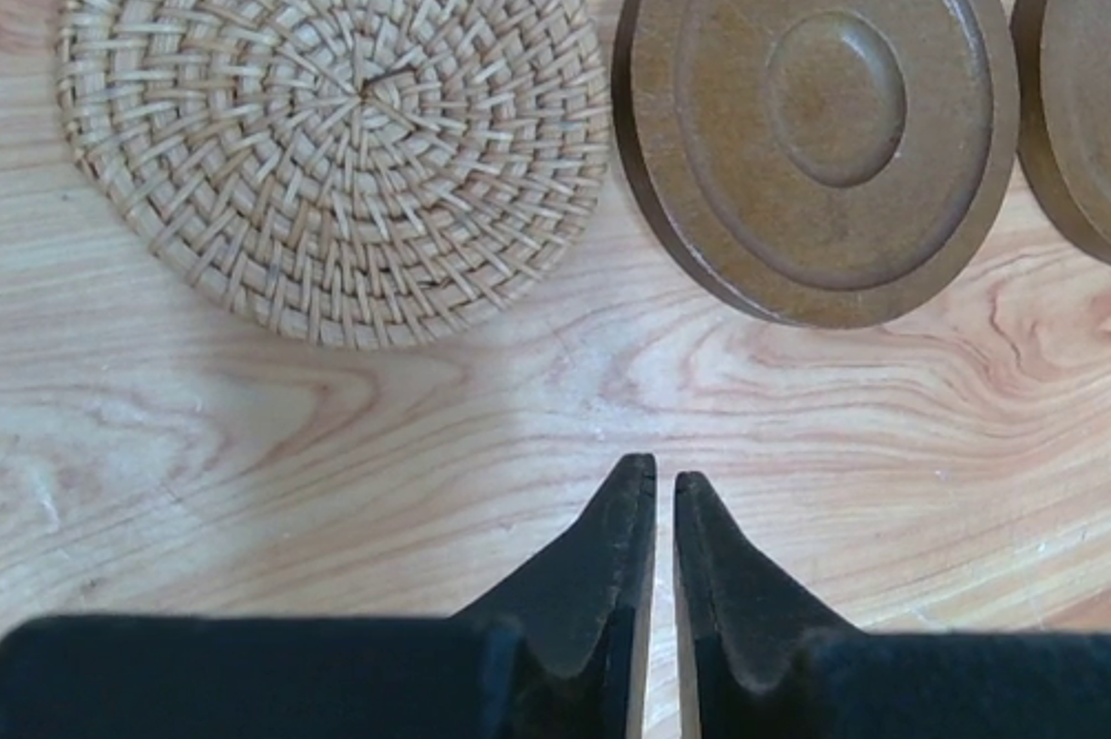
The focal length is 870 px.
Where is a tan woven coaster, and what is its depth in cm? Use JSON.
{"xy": [333, 78], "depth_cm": 16.1}
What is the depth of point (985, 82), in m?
0.22
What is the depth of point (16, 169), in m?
0.15
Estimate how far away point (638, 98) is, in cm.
18.2
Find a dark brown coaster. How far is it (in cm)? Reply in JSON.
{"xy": [819, 94], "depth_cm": 20.5}
